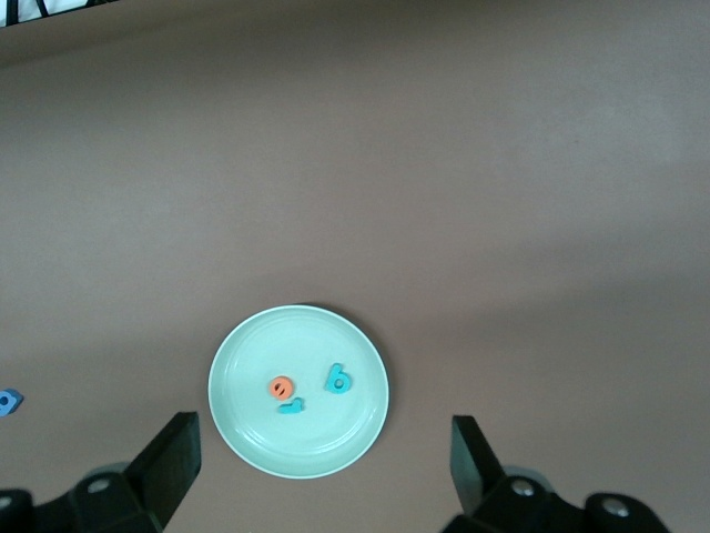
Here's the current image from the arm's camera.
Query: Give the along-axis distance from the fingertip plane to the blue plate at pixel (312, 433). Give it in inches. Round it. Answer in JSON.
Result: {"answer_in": 12}
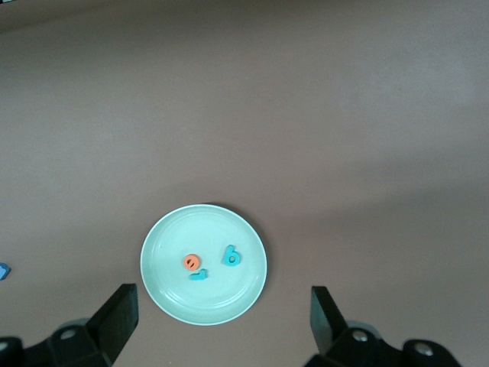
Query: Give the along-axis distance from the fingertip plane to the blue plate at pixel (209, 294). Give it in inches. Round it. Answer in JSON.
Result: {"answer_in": 12}
